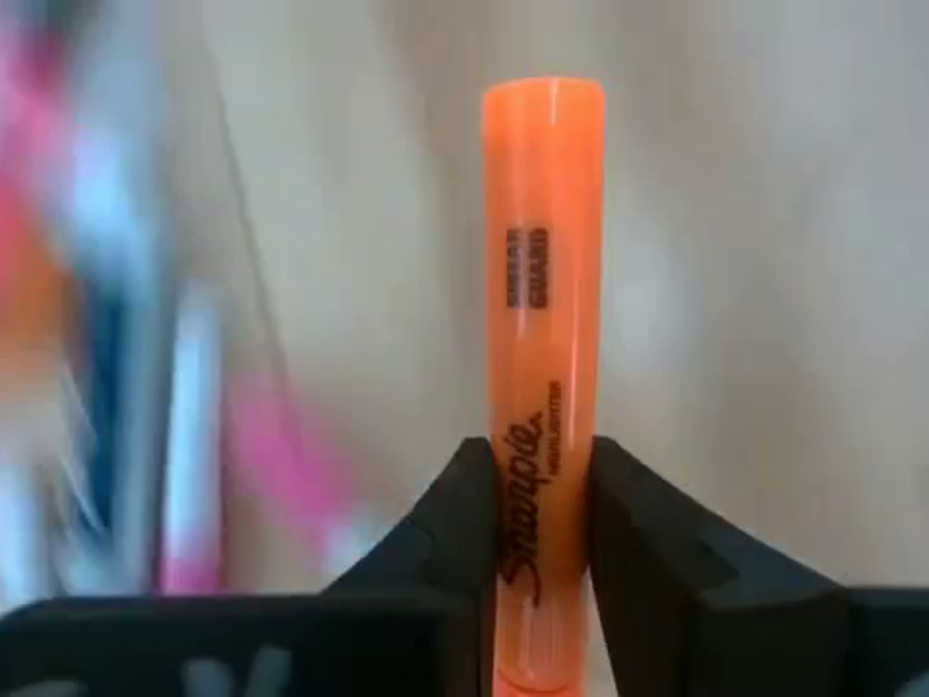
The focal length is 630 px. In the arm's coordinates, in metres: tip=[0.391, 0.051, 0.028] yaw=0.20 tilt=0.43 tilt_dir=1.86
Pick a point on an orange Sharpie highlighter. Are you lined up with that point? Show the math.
Orange Sharpie highlighter: pixel (539, 332)
Spot straight below the gripper: (539, 458)
Gap right in the image ≈ -0.002 m
Gap up in the image ≈ 0.020 m
Image right, in the arm's axes = (cos(yaw), sin(yaw)) = (cos(0.20), sin(0.20)) = (0.980, 0.199)
Image up, in the arm's axes = (-sin(yaw), cos(yaw)) = (-0.199, 0.980)
Move = gap right × image right + gap up × image up = -0.002 × (0.980, 0.199) + 0.020 × (-0.199, 0.980) = (-0.006, 0.019) m
Target = tip + move = (0.391, 0.051) + (-0.006, 0.019) = (0.385, 0.070) m
Length of the move = √((-0.006)² + 0.019²) = 0.01992 m
Lined up (within 0.02 m)? 0.01992 < 0.02, so yes
